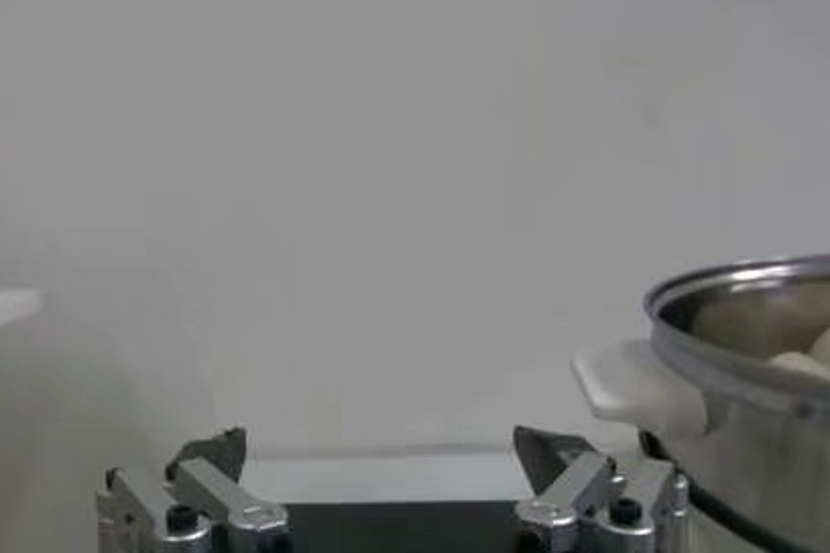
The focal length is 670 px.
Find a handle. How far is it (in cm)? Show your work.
Pixel: (637, 395)
Edge pixels: (580, 388), (694, 388)
Apparent span = 694 - 580 = 114 px
True span ≈ 4.8 cm
Distance = focal length × true span / apparent span = 670 × 4.8 / 114 = 28.2 cm
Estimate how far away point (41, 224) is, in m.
0.70
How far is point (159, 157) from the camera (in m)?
0.67
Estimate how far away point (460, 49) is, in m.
0.62
